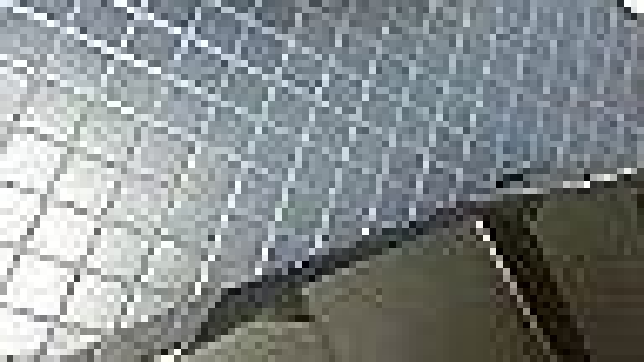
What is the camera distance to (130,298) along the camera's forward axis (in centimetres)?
59.3

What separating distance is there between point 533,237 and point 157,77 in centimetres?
41.3

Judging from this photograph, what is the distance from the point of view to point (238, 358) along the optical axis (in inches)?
14.04

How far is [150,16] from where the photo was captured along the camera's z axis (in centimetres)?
65.4

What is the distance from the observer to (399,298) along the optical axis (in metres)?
0.447

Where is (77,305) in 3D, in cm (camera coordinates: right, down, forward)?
(-22.2, 11.5, 57.9)

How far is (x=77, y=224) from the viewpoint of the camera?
0.595 m

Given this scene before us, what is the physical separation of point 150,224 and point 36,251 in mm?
99

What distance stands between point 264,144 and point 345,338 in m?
0.299

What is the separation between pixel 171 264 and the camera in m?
0.613

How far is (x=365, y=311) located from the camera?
1.431ft

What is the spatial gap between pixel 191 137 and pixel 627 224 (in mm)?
430

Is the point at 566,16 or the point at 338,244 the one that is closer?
the point at 338,244

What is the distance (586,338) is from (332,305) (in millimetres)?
191

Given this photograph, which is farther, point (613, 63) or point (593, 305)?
point (613, 63)

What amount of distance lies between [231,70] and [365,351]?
1.210ft

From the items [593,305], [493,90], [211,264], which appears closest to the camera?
[593,305]

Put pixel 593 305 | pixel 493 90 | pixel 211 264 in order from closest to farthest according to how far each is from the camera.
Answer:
pixel 593 305, pixel 211 264, pixel 493 90

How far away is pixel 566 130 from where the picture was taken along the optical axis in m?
0.829

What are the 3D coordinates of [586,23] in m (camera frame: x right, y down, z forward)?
(0.406, -0.243, 0.890)

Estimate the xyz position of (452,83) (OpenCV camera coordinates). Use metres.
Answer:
(0.170, -0.126, 0.770)

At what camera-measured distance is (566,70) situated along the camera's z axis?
85.2 centimetres

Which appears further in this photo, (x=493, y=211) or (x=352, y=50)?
(x=352, y=50)
